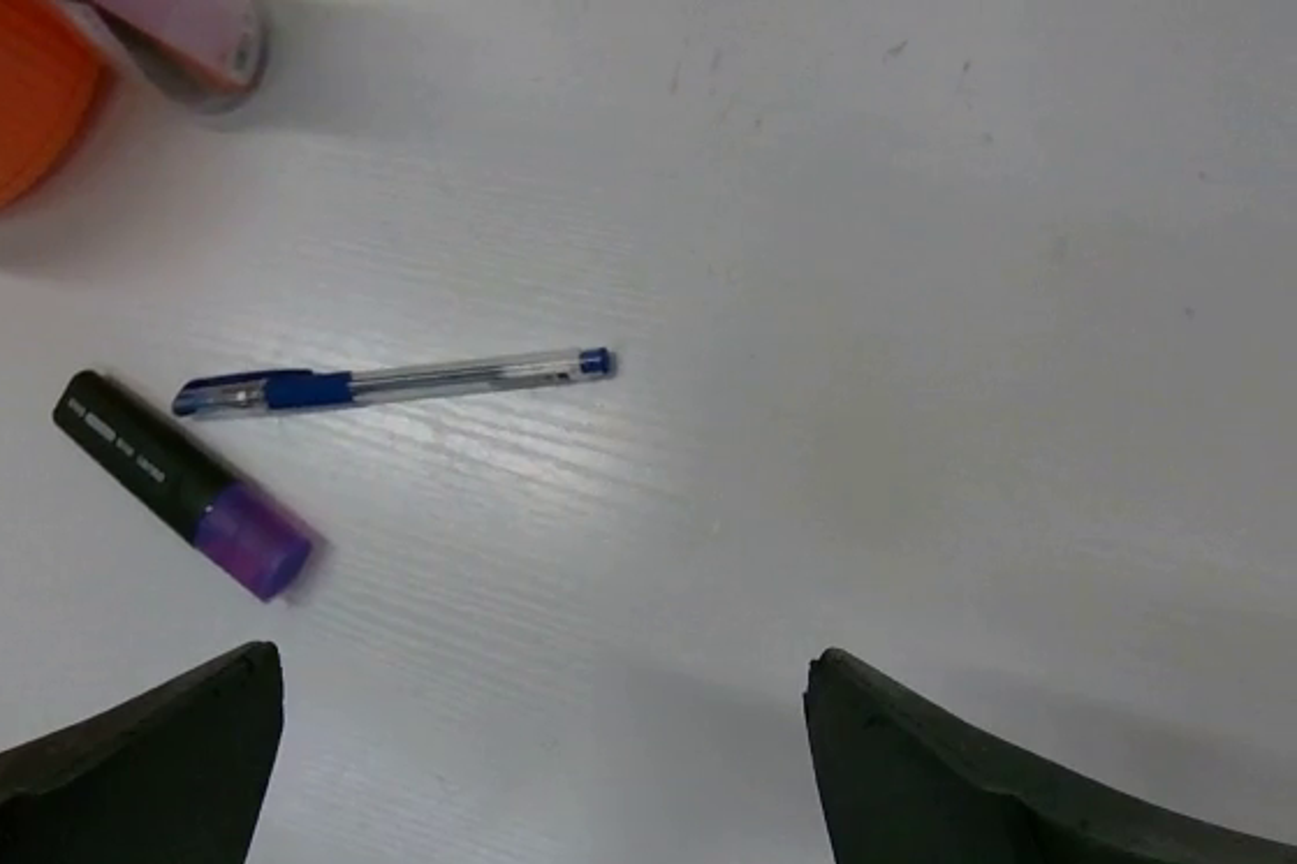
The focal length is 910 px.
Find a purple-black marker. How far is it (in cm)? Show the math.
Location: (209, 503)
Endpoints: (156, 514), (205, 452)
Size in the image = √((205 - 156)² + (514 - 452)²) = 79 px
Real size ≈ 2.6 cm
Distance from the camera = focal length × real size / size in the image = 910 × 2.6 / 79 = 29.9 cm
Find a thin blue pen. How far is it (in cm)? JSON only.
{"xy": [260, 392], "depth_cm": 29.7}
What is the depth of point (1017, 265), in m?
0.251
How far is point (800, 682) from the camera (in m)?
0.266
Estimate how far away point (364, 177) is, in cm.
29.5
